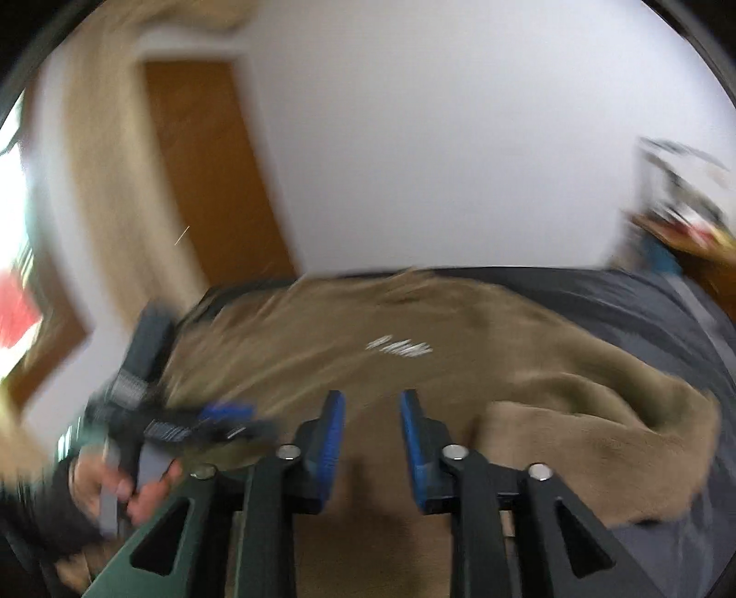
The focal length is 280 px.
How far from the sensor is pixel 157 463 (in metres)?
0.17

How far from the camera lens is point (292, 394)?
0.33 meters

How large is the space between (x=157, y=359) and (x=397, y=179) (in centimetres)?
153.7

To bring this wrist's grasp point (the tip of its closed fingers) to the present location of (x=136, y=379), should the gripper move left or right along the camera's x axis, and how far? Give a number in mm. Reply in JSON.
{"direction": "left", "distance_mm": 195}

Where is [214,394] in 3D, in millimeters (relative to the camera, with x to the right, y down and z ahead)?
(-231, 106, 359)

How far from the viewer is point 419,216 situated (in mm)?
1524

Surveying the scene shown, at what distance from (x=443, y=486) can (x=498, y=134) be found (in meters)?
1.56

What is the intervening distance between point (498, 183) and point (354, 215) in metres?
0.88

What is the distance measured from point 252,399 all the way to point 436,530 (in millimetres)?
271

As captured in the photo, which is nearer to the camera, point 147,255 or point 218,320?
point 218,320

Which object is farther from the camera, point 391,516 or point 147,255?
point 147,255

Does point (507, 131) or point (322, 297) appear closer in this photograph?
point (322, 297)

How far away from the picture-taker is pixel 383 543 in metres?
0.16

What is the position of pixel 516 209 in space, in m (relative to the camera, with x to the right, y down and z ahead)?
(0.777, -0.611, 1.292)

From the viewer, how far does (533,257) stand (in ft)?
4.62

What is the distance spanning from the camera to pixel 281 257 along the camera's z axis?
1.95 metres

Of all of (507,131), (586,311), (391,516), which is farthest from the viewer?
(507,131)

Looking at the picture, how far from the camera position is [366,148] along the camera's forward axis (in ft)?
4.50

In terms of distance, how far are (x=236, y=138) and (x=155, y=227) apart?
85.6cm

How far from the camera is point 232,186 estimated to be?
4.689 ft

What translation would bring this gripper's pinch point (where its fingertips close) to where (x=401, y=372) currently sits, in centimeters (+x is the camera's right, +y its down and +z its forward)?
(3.2, 2.0, 18.5)

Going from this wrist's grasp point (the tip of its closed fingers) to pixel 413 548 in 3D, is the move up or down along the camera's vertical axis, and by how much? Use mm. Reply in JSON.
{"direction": "down", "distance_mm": 121}

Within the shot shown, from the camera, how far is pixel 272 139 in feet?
4.85

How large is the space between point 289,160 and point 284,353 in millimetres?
1637

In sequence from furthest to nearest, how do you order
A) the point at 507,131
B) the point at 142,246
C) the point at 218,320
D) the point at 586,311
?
the point at 507,131 → the point at 142,246 → the point at 218,320 → the point at 586,311

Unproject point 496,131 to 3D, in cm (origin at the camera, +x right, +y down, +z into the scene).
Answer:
(62.8, -96.6, 108.9)

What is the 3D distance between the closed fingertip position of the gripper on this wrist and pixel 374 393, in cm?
17.2
